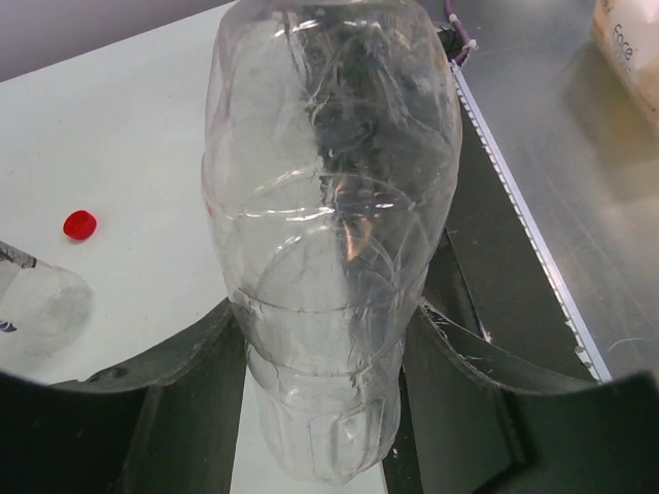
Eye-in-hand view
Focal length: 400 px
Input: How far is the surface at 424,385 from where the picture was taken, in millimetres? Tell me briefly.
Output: Looking through the camera, the surface at 424,385 is about 109 millimetres away.
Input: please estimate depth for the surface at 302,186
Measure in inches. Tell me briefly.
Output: The depth of the surface at 302,186 is 4.2 inches.
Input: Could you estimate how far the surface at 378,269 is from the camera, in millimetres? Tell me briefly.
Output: Looking through the camera, the surface at 378,269 is about 109 millimetres away.
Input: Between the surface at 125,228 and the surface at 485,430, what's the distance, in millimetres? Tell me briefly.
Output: Taking depth into account, the surface at 125,228 and the surface at 485,430 are 432 millimetres apart.
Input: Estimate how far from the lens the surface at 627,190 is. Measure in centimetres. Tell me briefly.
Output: The estimated depth of the surface at 627,190 from the camera is 31.5 centimetres.
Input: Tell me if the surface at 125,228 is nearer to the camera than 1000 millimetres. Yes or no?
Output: Yes
